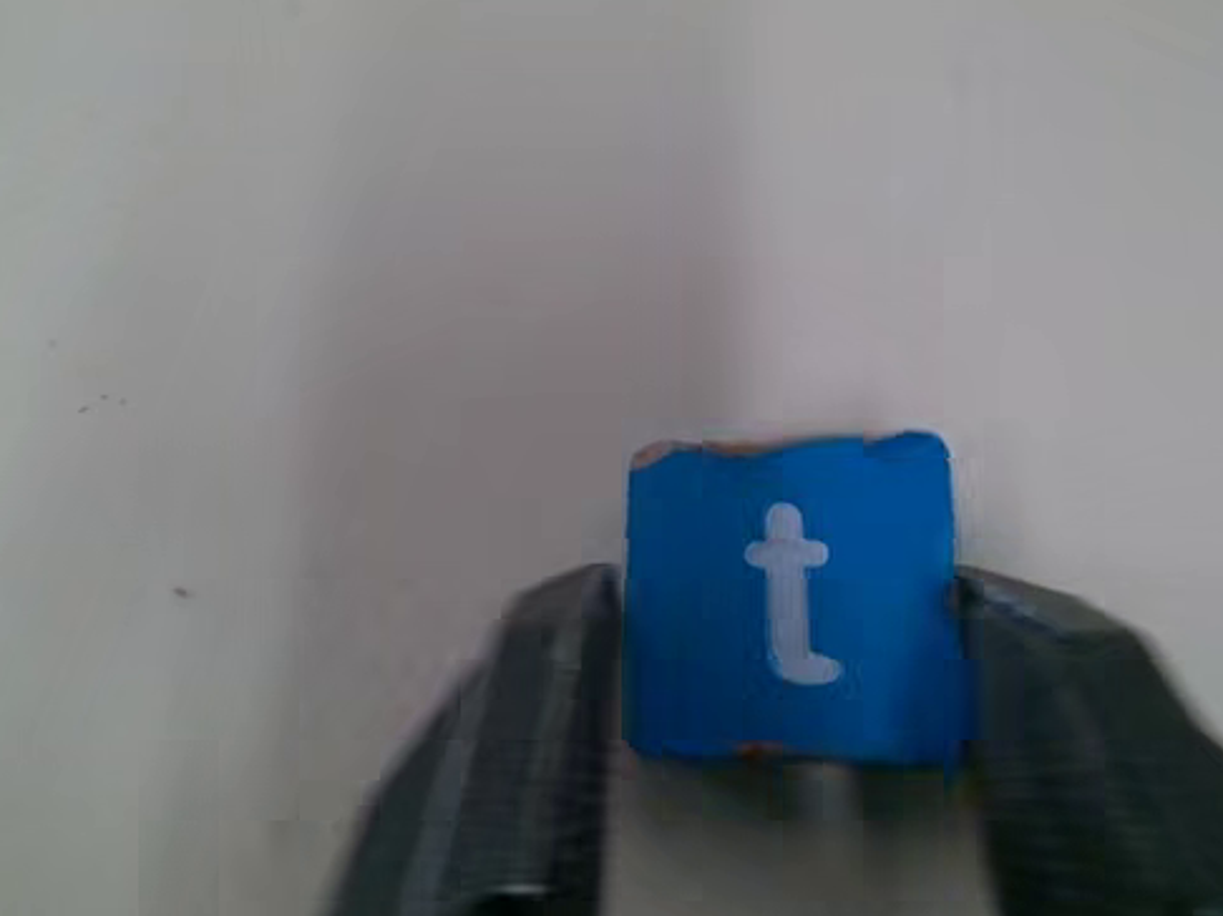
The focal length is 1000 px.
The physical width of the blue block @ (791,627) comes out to 3 centimeters.
